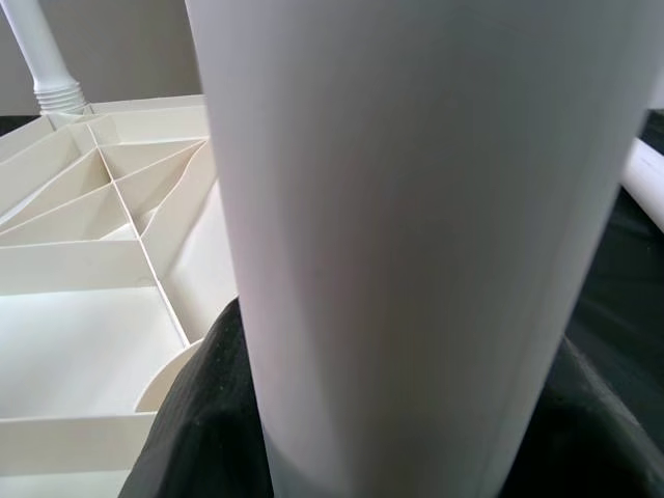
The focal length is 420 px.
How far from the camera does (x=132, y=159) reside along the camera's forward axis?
367 millimetres

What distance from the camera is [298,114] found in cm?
4.7

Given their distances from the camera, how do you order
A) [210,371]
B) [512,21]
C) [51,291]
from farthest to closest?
[51,291]
[210,371]
[512,21]

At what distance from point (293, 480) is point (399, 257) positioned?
0.125 feet

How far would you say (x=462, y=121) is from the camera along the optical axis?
44 millimetres

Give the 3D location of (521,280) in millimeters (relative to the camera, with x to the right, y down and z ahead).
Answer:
(24, 4, 53)

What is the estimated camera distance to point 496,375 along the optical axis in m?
0.06

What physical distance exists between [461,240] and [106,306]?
0.877ft

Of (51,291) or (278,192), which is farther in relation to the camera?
(51,291)

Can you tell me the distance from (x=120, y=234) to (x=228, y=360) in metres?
0.30

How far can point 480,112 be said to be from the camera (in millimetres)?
43

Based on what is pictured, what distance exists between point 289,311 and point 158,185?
32.6cm

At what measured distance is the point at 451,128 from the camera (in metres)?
0.04

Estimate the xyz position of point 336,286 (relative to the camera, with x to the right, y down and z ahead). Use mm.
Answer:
(1, 5, 54)

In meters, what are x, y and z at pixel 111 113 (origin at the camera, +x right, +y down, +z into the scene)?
(-0.237, -0.141, 0.447)

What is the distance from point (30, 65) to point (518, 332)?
528mm

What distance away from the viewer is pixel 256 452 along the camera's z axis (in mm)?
61

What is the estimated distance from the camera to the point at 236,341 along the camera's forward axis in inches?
2.72

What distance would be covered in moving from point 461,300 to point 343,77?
0.03 metres

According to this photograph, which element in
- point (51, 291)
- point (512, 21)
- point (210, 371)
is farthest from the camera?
point (51, 291)

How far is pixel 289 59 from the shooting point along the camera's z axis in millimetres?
45

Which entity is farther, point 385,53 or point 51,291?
point 51,291

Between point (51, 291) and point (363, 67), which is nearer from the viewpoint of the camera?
point (363, 67)
